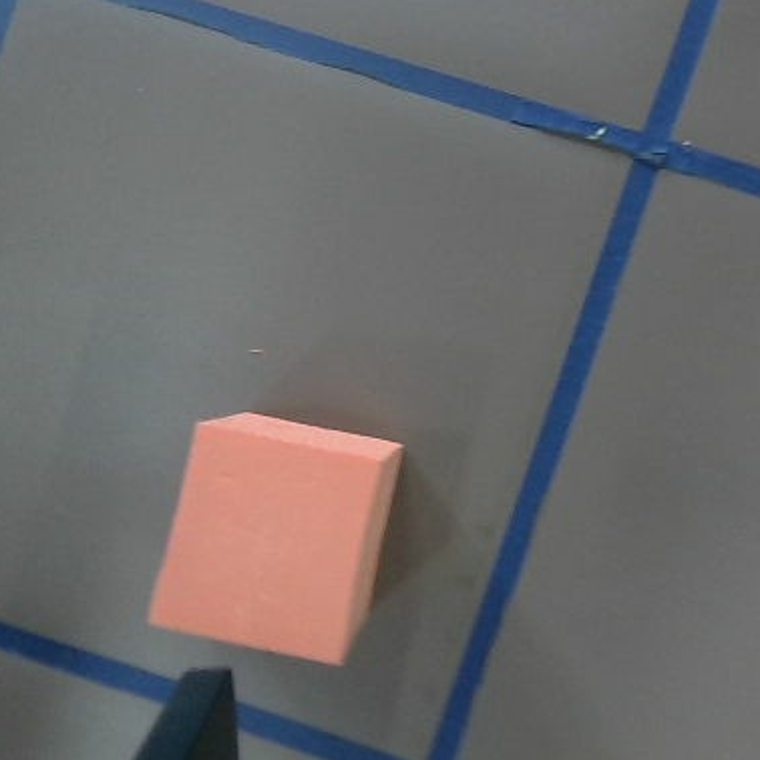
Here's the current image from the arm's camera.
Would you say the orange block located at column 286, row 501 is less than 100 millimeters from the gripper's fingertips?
No.
